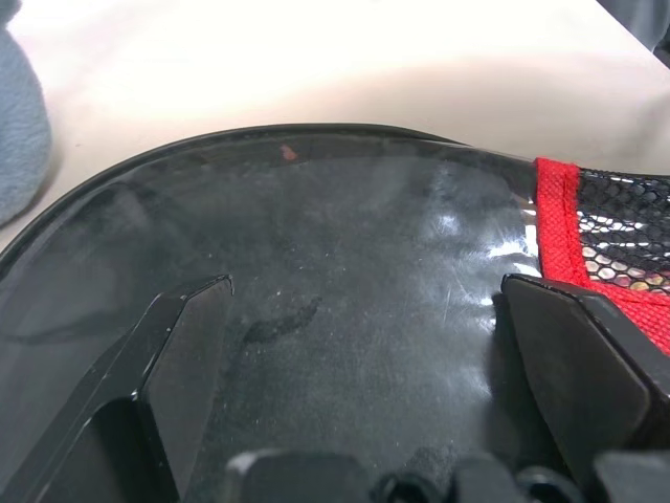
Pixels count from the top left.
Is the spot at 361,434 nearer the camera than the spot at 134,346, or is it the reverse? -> the spot at 134,346
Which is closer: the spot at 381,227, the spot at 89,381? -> the spot at 89,381
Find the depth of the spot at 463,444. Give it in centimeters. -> 8.9 centimetres
